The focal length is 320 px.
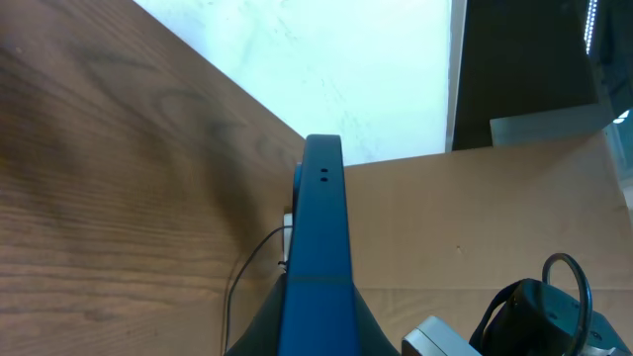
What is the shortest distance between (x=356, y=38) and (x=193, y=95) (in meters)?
0.248

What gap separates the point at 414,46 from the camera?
0.492 metres

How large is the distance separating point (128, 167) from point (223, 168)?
0.170 m

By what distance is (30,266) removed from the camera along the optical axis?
252 millimetres

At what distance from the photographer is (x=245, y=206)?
1.823 ft

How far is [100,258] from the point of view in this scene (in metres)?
0.306

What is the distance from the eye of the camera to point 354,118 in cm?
73.5

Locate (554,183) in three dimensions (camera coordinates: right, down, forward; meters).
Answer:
(0.652, 0.015, 0.881)

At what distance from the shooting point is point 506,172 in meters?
0.929

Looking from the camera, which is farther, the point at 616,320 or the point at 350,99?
the point at 616,320

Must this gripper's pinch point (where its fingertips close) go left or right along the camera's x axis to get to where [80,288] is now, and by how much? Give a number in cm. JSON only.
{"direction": "left", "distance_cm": 21.3}

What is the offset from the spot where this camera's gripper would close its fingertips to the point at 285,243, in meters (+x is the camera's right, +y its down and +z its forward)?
(-0.070, 0.105, 0.582)

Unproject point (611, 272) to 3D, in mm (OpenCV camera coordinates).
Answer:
(739, 239, 802)

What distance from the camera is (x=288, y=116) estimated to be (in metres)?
0.712

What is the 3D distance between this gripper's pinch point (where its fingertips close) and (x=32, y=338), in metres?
0.286

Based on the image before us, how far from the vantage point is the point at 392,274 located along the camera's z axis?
3.287 ft

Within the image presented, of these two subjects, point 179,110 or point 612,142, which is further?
point 612,142

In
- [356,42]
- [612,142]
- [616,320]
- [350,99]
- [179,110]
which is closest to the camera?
[179,110]

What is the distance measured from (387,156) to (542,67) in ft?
1.527

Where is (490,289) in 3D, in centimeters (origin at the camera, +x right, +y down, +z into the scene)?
(47.9, 31.2, 89.3)

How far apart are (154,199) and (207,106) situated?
17.3 centimetres

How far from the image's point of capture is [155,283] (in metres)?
0.363

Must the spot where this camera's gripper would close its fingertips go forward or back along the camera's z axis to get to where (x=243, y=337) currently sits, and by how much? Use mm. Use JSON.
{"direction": "back", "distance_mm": 34}

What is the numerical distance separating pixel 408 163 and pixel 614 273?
1.929ft

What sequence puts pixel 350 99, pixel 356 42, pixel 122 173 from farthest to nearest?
pixel 350 99, pixel 356 42, pixel 122 173

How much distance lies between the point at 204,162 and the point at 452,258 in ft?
2.568

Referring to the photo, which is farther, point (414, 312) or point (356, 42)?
point (414, 312)
